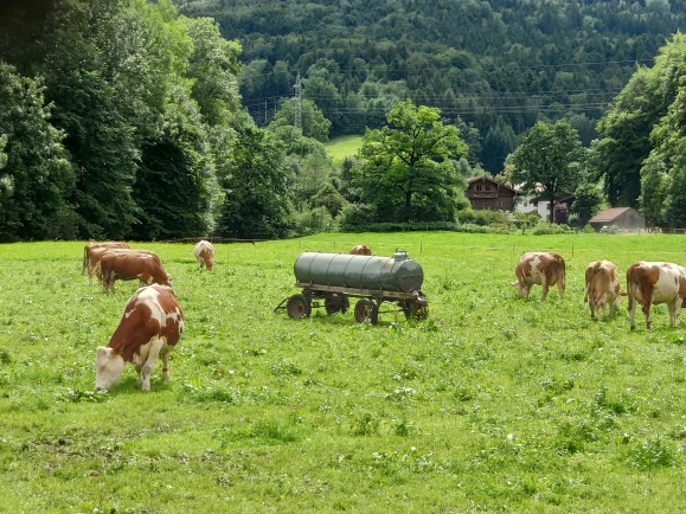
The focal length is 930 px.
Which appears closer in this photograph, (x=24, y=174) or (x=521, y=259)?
(x=521, y=259)

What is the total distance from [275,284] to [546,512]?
2807 cm

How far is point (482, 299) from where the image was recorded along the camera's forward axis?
3377 centimetres

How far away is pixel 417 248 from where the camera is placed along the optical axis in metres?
74.2

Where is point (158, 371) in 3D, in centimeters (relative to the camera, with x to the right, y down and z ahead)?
(-372, 230, 1897)

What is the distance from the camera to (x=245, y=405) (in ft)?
53.0

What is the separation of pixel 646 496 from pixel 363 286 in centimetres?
1671

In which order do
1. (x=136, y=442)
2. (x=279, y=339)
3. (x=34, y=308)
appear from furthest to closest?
(x=34, y=308) > (x=279, y=339) > (x=136, y=442)

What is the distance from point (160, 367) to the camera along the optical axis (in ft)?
63.7

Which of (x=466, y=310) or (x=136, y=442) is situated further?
(x=466, y=310)

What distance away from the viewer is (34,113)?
7021 cm

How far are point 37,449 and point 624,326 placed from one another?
18362 mm

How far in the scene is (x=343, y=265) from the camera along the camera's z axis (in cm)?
2784

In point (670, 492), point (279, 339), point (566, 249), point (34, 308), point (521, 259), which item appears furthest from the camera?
point (566, 249)

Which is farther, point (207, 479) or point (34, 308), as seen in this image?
point (34, 308)

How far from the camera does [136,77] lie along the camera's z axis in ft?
265

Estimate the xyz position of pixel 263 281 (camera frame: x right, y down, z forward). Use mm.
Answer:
(-3361, 1034, 39815)

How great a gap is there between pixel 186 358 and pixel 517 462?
9.97 m

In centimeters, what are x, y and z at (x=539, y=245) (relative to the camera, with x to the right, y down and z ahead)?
(1575, -90, 7400)

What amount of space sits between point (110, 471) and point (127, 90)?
7195cm

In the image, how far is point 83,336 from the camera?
23.1 metres

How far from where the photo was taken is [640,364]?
20243 mm

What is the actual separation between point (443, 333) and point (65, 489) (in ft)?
48.8
